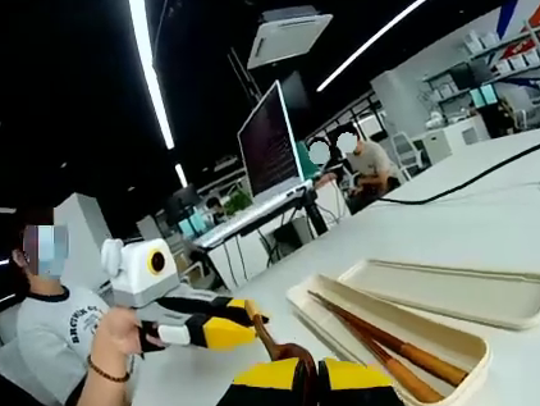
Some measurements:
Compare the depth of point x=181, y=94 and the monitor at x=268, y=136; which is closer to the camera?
The monitor at x=268, y=136.
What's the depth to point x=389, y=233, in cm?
39.5 centimeters.
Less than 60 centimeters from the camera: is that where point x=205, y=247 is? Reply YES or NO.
YES.
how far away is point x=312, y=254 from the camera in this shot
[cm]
50.1 centimeters.
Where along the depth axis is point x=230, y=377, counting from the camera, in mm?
225 millimeters.
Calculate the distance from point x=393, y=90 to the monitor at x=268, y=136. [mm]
5758 millimeters.
